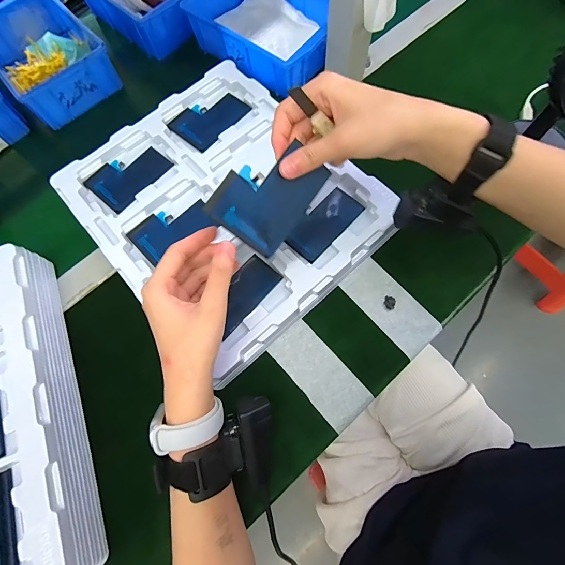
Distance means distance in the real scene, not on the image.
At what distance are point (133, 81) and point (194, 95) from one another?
10.57 inches

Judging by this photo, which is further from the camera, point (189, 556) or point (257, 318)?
point (257, 318)

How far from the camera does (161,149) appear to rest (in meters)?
0.404

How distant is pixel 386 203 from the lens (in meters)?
0.354

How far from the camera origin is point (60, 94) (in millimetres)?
444

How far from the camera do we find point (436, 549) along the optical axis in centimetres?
29.7

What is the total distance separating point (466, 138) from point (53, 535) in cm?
44.7

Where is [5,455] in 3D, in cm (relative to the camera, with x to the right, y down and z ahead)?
(-24.8, 15.5, 29.0)

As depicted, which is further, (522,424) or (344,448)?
(522,424)

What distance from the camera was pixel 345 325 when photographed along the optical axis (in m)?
0.355

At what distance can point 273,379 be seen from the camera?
337 millimetres

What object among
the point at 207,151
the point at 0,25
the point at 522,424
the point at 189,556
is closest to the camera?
the point at 189,556

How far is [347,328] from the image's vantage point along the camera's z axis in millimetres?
354

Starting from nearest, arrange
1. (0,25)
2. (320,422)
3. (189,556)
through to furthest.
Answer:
(189,556) < (320,422) < (0,25)

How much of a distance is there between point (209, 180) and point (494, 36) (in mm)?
499

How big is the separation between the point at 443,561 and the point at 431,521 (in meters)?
0.049

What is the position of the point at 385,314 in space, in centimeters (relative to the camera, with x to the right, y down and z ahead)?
(11.2, 3.5, 35.4)

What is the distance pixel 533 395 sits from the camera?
1058mm

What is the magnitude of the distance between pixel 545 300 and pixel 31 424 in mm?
1397

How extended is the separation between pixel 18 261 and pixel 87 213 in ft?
0.279

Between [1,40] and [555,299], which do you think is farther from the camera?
[555,299]

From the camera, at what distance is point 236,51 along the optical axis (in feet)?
1.472

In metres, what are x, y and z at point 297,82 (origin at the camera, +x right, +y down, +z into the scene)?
(0.020, -0.270, 0.436)
